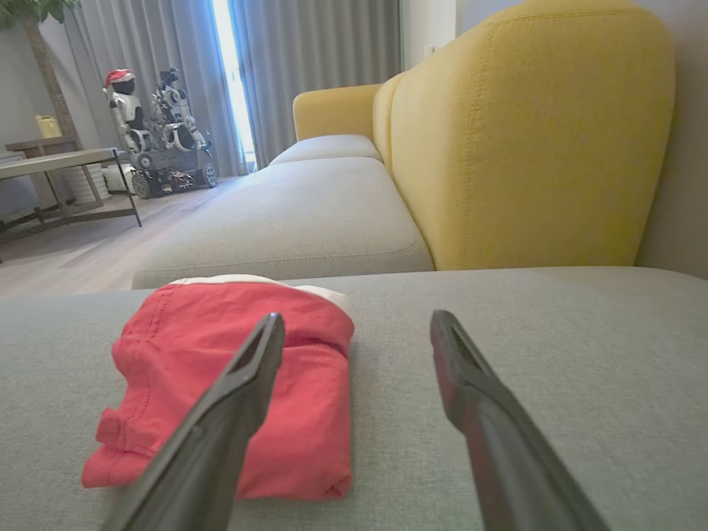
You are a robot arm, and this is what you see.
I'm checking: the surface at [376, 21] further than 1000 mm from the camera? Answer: yes
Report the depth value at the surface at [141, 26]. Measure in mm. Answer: 3302 mm, roughly.
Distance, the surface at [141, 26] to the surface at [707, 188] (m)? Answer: Best guess: 4.205 m.
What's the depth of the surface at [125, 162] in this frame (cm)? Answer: About 327.8 cm from the camera.
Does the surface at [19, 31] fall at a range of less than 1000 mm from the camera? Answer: no
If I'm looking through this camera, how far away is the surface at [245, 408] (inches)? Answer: The camera is 3.0 in from the surface at [245, 408].
